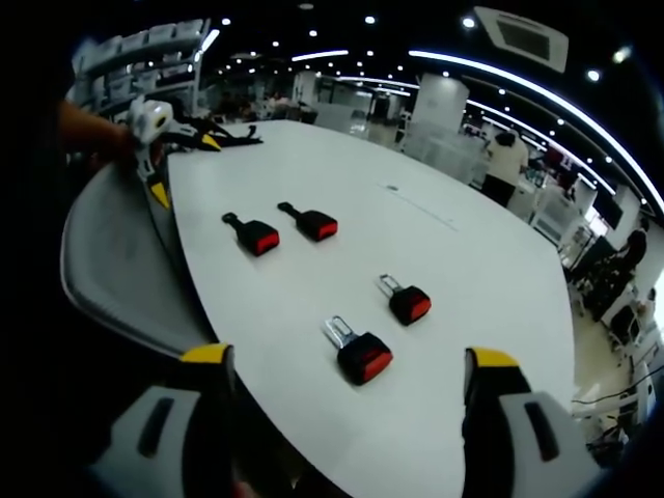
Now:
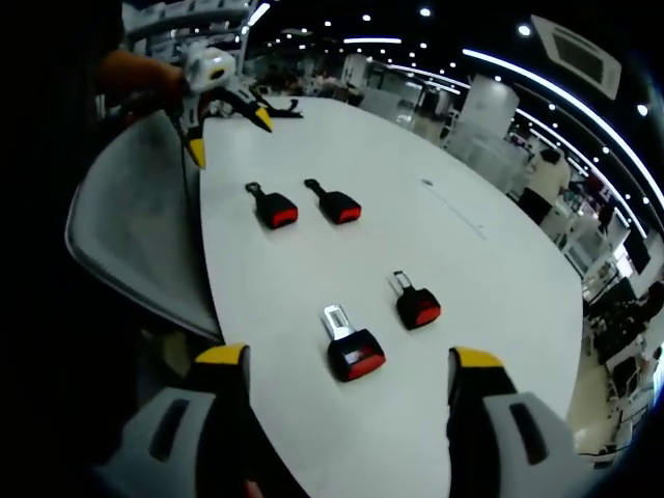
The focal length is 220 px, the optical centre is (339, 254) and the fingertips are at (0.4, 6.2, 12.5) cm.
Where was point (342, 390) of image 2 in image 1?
[359, 392]
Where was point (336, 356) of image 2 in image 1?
[347, 363]
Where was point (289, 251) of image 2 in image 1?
[278, 273]
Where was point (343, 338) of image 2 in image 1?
[349, 345]
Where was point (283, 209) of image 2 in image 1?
[265, 234]
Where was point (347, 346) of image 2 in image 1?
[355, 351]
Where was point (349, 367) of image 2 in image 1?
[362, 371]
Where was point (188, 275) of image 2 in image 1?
[181, 308]
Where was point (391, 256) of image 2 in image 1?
[374, 261]
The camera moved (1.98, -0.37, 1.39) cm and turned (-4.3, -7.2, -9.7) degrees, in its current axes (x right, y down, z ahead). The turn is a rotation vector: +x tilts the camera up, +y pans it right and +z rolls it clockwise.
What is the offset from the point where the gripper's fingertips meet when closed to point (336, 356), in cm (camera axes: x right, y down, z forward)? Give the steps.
Same point in image 1: (347, 363)
Lens distortion: too large to triangulate
Depth ≈ 20.4 cm
Right of the camera ≈ -0.3 cm
Down from the camera ≈ 10.2 cm
From the fingertips = (right, down, depth) − fingertips = (-0.3, 10.2, 20.4) − (0.4, 6.2, 12.5) = (-0.7, 4.0, 7.9) cm
Would the fingertips close on that exact spot? no
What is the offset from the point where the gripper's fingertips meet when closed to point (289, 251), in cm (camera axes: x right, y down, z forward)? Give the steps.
Same point in image 1: (278, 273)
Lens distortion: too large to triangulate
Depth ≈ 31.2 cm
Right of the camera = (x − centre x) × depth / focal length = (289 − 339) × 31.2 / 220 = -7.1 cm
Down from the camera = (y − centre y) × depth / focal length = (251 − 254) × 31.2 / 220 = -0.4 cm
From the fingertips = (right, down, depth) − fingertips = (-7.1, -0.4, 31.2) − (0.4, 6.2, 12.5) = (-7.5, -6.6, 18.7) cm
Would the fingertips close on that exact spot? no
